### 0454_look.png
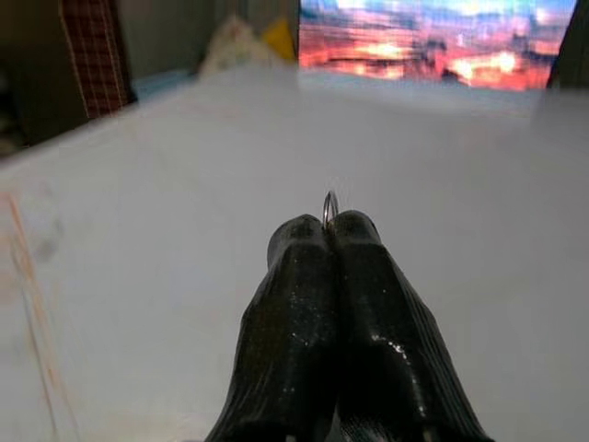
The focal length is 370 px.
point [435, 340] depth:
6.1 cm
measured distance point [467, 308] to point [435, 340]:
11.7 cm
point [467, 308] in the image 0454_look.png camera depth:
16.3 cm
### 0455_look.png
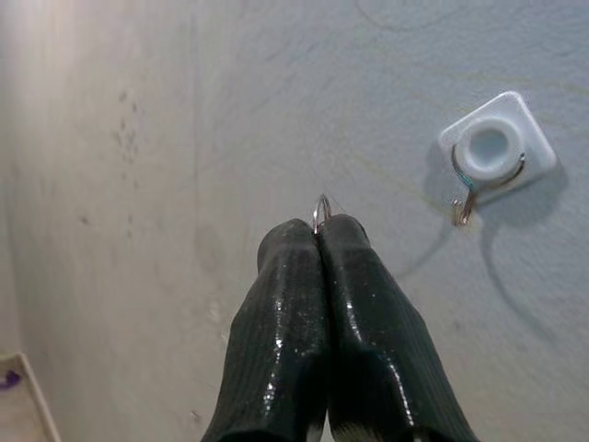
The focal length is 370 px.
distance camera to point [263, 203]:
28.7 cm
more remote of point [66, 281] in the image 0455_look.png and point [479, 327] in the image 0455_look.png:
point [66, 281] in the image 0455_look.png
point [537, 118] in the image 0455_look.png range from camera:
15.2 cm
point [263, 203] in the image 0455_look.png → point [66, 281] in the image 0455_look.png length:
74.2 cm
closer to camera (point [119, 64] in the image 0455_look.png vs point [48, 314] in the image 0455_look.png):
point [119, 64] in the image 0455_look.png
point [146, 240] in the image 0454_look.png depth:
20.2 cm
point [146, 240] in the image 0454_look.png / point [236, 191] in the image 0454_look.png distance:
7.4 cm
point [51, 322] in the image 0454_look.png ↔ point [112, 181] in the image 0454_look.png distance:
13.8 cm
